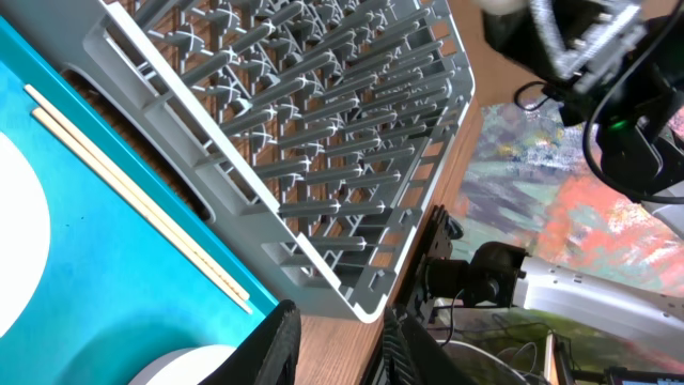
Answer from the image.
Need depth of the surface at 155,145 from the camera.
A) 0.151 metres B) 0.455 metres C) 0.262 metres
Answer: C
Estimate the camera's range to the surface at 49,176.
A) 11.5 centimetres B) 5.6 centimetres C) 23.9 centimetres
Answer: C
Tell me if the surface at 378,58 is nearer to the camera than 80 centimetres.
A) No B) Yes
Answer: B
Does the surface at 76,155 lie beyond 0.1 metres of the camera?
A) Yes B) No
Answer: A
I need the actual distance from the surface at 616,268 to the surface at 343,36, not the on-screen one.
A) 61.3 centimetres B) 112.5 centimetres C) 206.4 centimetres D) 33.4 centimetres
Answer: B
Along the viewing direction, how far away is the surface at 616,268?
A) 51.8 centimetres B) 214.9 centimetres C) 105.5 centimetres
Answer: C
